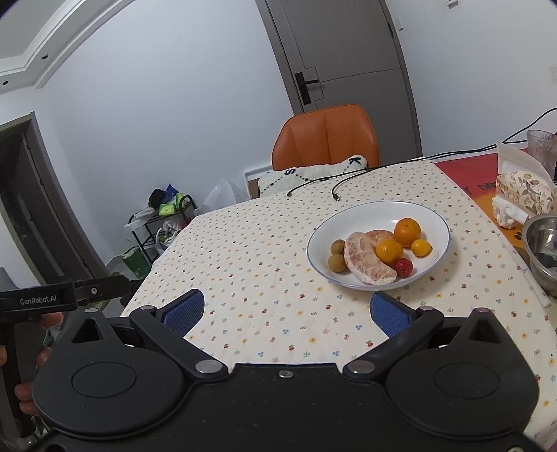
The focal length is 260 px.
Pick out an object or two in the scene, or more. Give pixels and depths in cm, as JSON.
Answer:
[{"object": "plate", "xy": [432, 216], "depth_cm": 35.6}]

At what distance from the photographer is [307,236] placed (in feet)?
1.600

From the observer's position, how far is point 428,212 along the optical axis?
1.198ft

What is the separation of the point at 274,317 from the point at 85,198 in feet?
9.361

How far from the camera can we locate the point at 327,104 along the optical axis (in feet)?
5.498

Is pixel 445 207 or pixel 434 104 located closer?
pixel 445 207

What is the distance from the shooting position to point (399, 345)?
65 millimetres

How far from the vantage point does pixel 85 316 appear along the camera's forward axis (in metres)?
0.069

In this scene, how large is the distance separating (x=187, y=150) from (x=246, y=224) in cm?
159.2

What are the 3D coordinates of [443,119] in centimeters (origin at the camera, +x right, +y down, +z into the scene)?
(92.5, -65.6, 123.4)

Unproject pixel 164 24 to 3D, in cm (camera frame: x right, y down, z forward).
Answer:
(-95.0, -160.3, 137.6)

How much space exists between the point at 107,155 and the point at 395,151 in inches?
98.66

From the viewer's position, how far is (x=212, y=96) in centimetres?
169.4

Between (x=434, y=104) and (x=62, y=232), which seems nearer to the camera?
(x=434, y=104)

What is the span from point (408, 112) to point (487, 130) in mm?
909

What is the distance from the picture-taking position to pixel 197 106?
173.6cm

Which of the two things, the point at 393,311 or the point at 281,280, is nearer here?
the point at 393,311

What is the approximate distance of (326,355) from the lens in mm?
259
